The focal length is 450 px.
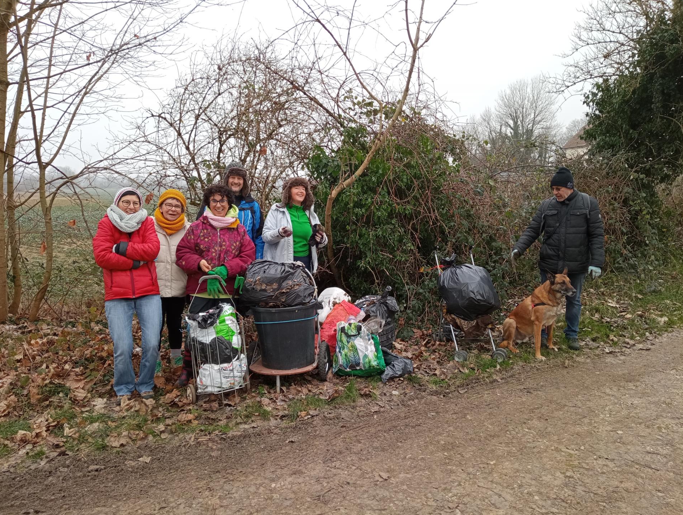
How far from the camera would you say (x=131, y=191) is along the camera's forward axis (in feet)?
13.5

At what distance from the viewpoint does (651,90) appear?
9527 millimetres

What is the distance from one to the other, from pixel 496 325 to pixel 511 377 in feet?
5.17

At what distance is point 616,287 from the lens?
8.13 m

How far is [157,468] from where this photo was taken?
3157mm

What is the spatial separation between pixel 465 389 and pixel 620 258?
6156mm

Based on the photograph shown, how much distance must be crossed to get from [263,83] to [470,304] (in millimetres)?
4168

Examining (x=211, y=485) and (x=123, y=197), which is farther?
(x=123, y=197)

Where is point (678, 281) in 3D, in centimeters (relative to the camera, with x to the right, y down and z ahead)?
(645, 46, 856)

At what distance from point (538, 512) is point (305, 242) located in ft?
11.2

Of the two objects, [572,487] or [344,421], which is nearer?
[572,487]

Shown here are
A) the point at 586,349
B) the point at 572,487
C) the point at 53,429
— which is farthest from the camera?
the point at 586,349

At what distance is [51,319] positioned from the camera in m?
6.64

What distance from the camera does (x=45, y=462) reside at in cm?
322

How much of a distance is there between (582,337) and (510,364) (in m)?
1.58

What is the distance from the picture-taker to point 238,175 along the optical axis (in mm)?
4937

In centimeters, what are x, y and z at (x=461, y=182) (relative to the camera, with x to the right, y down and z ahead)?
(181, -114, 676)

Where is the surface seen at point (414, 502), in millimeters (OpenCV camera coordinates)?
(444, 1485, 2707)

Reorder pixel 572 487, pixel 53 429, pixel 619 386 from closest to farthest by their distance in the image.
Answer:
1. pixel 572 487
2. pixel 53 429
3. pixel 619 386

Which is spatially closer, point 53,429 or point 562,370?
point 53,429

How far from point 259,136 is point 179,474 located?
4.69 meters

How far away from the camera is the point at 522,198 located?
861cm

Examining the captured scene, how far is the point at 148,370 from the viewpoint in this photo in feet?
13.6
